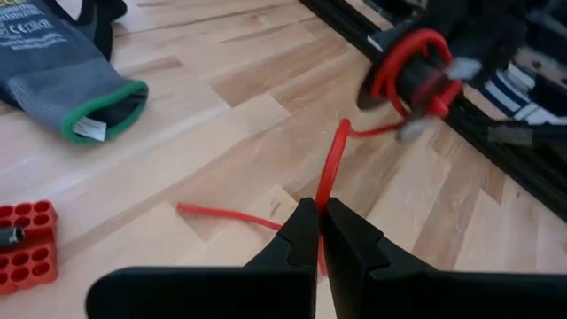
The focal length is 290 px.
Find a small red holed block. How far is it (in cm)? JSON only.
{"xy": [27, 244], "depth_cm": 15.3}
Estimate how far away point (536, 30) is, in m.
0.19
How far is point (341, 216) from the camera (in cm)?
8.5
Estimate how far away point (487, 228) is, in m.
0.33
